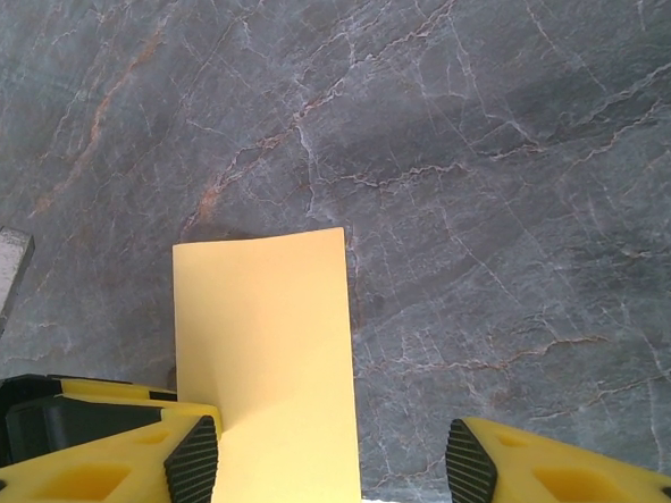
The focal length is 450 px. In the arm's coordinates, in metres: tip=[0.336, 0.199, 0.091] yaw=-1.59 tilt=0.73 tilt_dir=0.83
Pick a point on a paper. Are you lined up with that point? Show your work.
Paper: pixel (263, 335)
Where the gripper would land if lowered straight down: (451, 370)
Gap right in the picture ≈ -0.083 m
Gap up in the picture ≈ 0.006 m
Picture right, in the arm's axes = (cos(yaw), sin(yaw)) = (cos(-1.59), sin(-1.59)) = (-0.019, -1.000)
Picture up, in the arm's axes = (-sin(yaw), cos(yaw)) = (1.000, -0.019)
Move = gap right × picture right + gap up × picture up = -0.083 × (-0.019, -1.000) + 0.006 × (1.000, -0.019) = (0.008, 0.083) m
Target = tip + move = (0.336, 0.199) + (0.008, 0.083) = (0.344, 0.282) m
Distance to move = √(0.008² + 0.083²) = 0.083 m
Lined up (within 0.02 m)? 0.083 ≥ 0.02, so no
